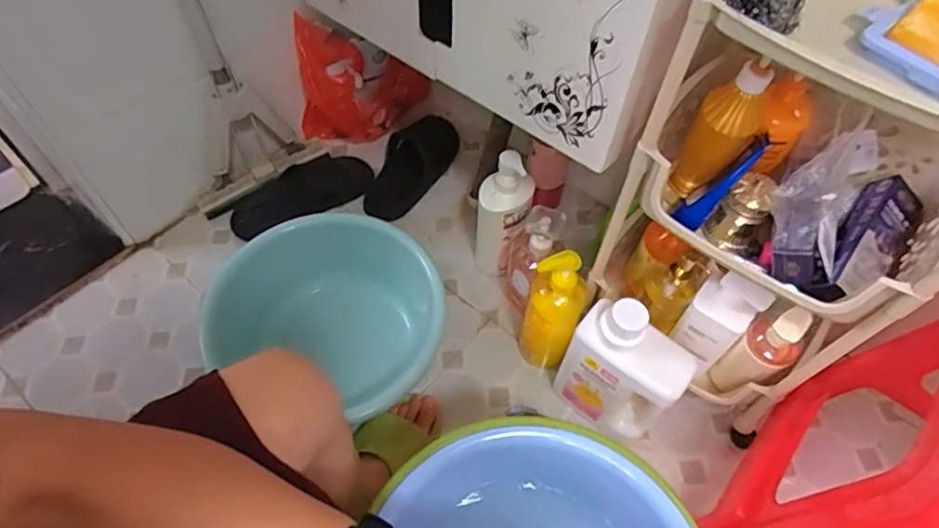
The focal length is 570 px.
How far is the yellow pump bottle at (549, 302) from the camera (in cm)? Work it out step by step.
Edges: (570, 249), (542, 368)
True size ≈ 17.9 cm
Size in pixels = √((570 − 542)² + (368 − 249)²) = 122 px
Distance from the camera = focal length × true size ÷ size in pixels = 570 × 17.9 ÷ 122 = 83.6 cm
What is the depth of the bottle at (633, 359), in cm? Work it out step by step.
Edges: (577, 325), (672, 405)
True size ≈ 16.8 cm
Size in pixels = √((672 − 577)² + (405 − 325)²) = 124 px
Distance from the camera = focal length × true size ÷ size in pixels = 570 × 16.8 ÷ 124 = 77.2 cm
